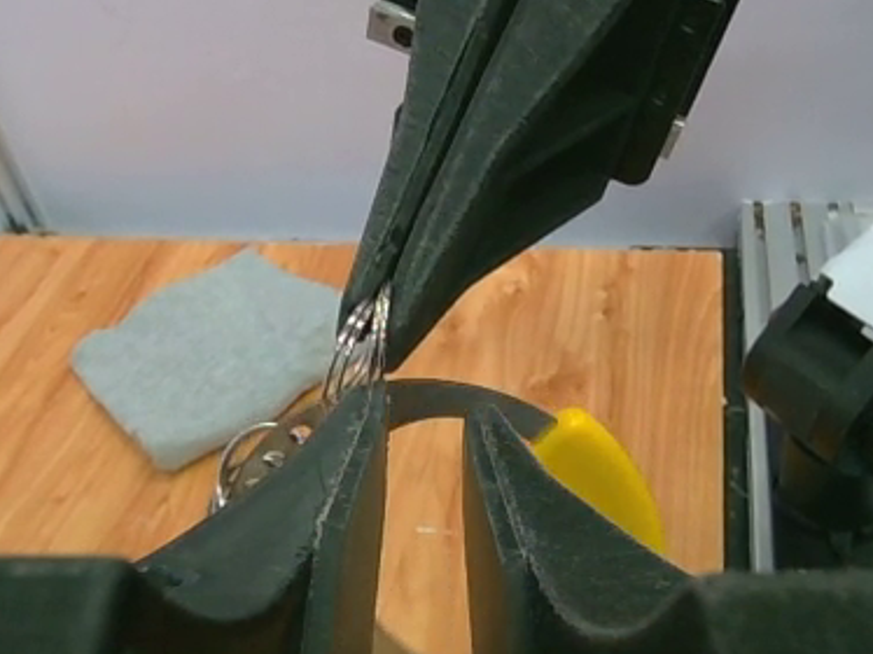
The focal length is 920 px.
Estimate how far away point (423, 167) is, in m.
0.161
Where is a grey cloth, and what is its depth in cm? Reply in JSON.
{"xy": [213, 356], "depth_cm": 69.6}
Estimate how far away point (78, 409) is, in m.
0.704
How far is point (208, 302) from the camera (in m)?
0.751
